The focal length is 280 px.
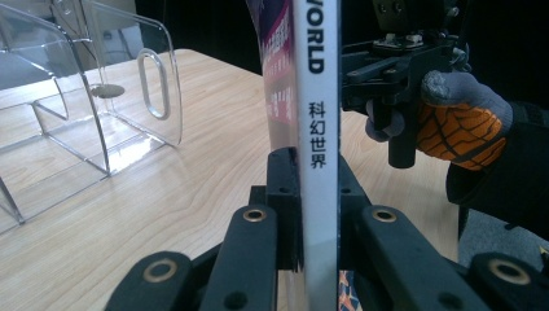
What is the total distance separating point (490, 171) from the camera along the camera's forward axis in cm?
24.1

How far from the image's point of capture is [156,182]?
0.306 meters

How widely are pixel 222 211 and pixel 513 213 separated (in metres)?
0.272

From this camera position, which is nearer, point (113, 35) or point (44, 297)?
point (44, 297)

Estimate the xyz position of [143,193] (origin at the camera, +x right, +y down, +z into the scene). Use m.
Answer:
(-0.136, 0.039, 0.290)

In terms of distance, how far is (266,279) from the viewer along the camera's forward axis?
52 mm

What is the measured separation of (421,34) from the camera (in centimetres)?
20.2

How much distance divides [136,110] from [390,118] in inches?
11.84

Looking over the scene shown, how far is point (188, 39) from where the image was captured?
1.545m

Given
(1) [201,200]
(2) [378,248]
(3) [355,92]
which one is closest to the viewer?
(2) [378,248]

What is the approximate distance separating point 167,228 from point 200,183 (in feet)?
0.223

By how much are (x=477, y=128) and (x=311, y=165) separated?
221 mm

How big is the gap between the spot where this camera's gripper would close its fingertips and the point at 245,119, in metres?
0.340

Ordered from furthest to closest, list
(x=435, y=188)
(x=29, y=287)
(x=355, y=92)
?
(x=435, y=188), (x=29, y=287), (x=355, y=92)

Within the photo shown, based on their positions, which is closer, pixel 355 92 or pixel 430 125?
pixel 355 92

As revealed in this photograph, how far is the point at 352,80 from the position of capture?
0.177m

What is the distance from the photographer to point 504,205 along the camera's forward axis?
0.818ft

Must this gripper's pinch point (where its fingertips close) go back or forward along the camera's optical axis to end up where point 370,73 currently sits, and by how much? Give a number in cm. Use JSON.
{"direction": "forward", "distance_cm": 6.7}

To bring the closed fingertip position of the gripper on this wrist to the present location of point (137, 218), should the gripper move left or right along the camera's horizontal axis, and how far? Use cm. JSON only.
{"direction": "left", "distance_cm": 14.0}

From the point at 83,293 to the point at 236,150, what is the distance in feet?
0.726

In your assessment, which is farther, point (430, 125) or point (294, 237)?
point (430, 125)

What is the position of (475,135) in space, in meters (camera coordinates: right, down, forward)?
(0.161, -0.016, 0.224)

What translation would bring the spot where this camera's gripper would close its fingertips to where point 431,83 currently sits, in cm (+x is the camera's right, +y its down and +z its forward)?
(9.4, -5.5, 7.0)

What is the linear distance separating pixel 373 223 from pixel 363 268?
1.4 centimetres

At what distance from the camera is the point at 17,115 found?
35.7 cm

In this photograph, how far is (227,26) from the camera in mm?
1522

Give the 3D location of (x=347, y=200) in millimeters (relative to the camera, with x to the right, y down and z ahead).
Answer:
(20, 12, 78)
